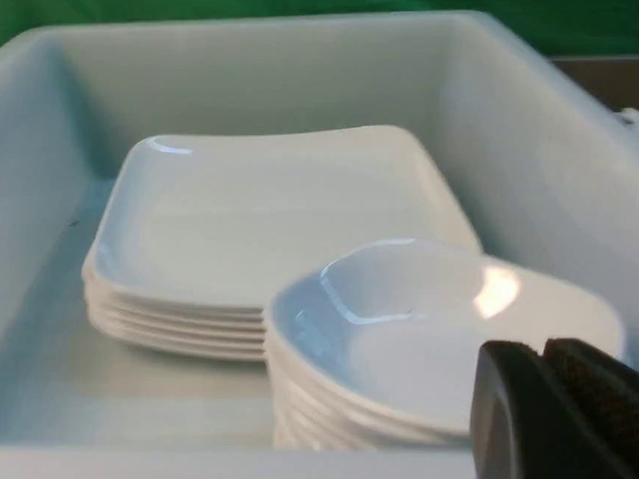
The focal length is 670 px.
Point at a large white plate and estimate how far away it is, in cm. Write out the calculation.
Pixel: (238, 209)
Edges: (100, 227), (461, 211)
Span in the image = sqrt((461 - 100)^2 + (227 - 211)^2) = 361 px
Real span: about 23.6 cm
Depth = focal length * real span / span in the image = 670 * 23.6 / 361 = 43.8 cm
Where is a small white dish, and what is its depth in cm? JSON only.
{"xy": [387, 320], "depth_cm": 29.4}
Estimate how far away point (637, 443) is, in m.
0.088
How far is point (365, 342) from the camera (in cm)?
28.1
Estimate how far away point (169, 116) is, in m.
0.612
